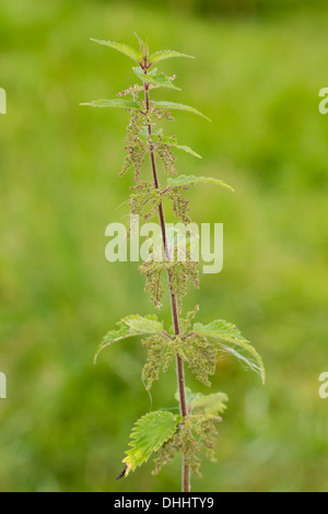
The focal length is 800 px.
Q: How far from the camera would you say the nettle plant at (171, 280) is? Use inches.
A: 24.9
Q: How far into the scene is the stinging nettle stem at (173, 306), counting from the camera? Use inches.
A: 25.8
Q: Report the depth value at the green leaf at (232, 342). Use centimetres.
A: 68.4
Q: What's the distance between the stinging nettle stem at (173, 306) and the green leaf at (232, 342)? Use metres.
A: 0.067
